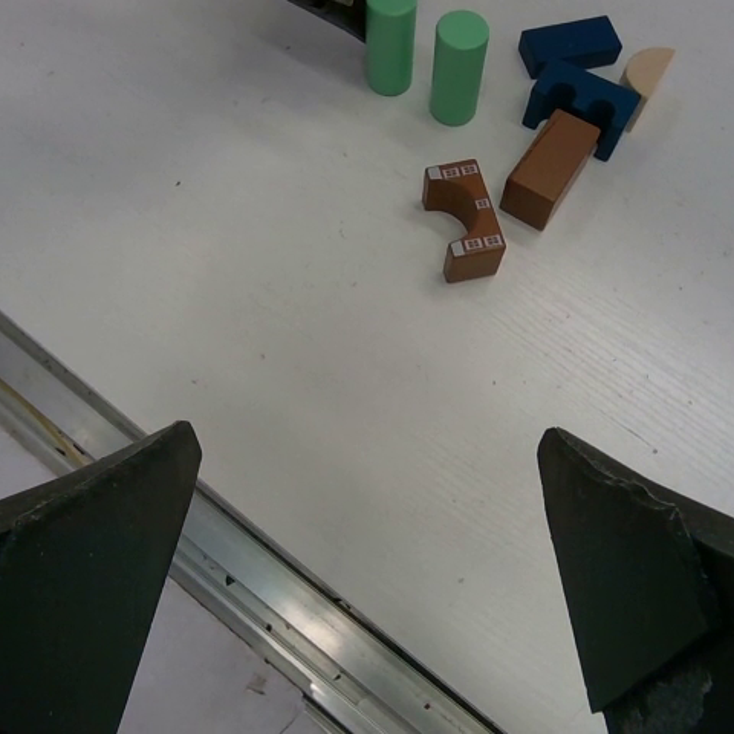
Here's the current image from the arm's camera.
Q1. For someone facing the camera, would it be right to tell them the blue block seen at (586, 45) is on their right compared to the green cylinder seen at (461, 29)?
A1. no

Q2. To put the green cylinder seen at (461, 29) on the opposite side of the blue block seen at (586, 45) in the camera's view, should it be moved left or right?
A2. right

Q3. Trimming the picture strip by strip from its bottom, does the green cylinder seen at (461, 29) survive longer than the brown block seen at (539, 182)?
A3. yes

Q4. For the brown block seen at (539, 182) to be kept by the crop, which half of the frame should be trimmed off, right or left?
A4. left

